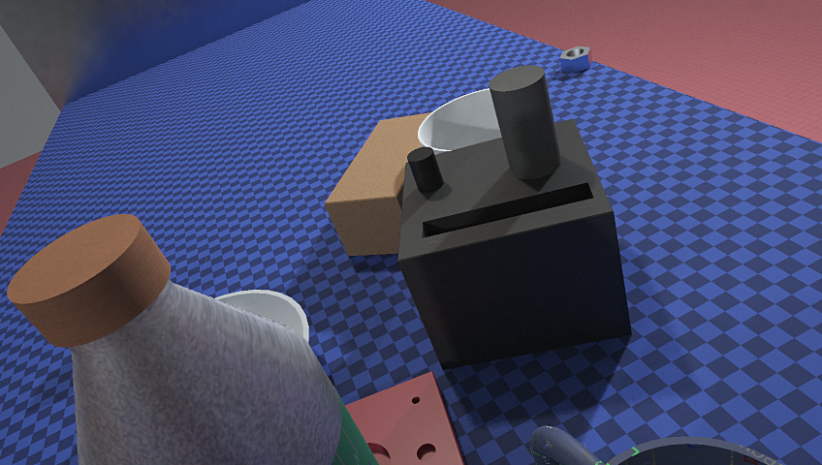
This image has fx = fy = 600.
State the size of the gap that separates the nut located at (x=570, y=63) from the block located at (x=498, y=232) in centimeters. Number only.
23.6
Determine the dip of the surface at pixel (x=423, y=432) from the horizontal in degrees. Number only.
0
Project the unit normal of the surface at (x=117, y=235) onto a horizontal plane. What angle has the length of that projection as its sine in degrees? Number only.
0
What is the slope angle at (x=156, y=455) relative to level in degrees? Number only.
60
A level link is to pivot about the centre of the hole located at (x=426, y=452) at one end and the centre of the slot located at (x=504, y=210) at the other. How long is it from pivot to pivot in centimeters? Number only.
9.5
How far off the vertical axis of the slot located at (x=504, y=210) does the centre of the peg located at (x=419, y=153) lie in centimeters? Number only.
5.3
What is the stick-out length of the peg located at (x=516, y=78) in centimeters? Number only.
4.8
